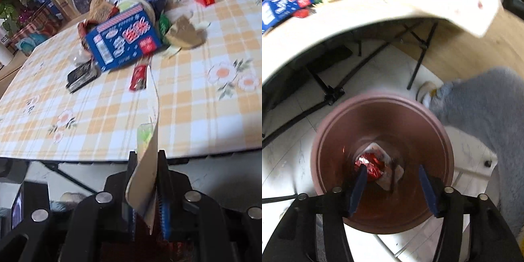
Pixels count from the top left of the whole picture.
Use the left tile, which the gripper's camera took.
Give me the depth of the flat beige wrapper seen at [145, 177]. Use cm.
9.0 cm
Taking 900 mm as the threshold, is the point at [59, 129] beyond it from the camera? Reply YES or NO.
NO
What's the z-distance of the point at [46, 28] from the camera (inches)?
33.3 in
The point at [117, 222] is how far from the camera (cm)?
7.4 cm
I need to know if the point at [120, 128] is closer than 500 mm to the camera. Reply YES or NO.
YES
